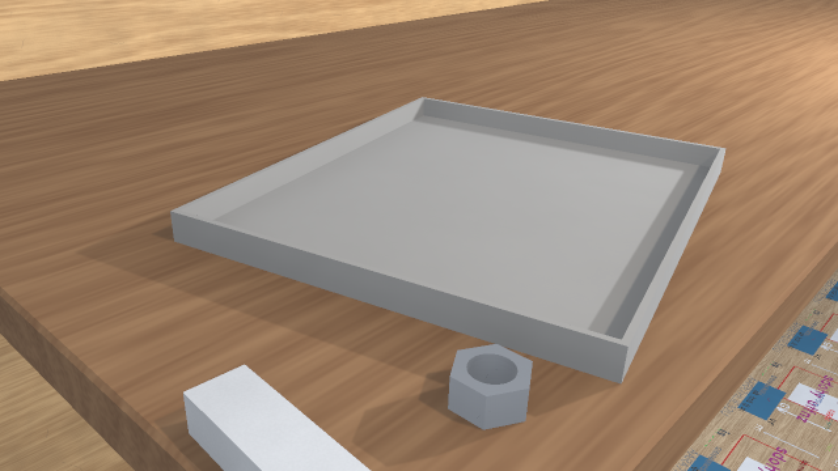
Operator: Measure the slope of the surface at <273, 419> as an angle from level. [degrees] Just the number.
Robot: 0
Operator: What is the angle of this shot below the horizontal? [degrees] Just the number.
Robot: 26
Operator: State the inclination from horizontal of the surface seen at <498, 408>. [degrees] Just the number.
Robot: 90
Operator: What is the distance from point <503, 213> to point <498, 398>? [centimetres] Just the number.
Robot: 16
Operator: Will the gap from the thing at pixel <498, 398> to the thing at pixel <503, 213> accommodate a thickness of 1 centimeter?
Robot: yes
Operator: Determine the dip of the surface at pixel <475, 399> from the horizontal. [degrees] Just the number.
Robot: 89
